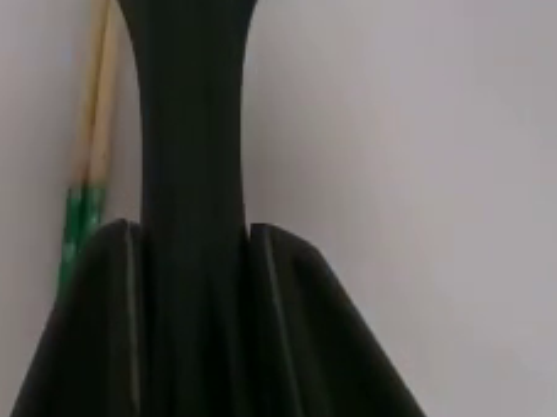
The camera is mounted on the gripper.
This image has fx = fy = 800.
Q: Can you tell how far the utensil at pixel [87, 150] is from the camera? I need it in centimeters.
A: 30.7 cm.
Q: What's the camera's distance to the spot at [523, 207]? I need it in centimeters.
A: 32.7 cm.
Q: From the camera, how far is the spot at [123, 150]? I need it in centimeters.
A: 31.1 cm.
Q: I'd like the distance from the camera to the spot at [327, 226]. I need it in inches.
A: 12.5 in.
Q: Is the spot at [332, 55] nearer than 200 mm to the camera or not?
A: No.
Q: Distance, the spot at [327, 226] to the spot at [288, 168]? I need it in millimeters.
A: 27 mm.
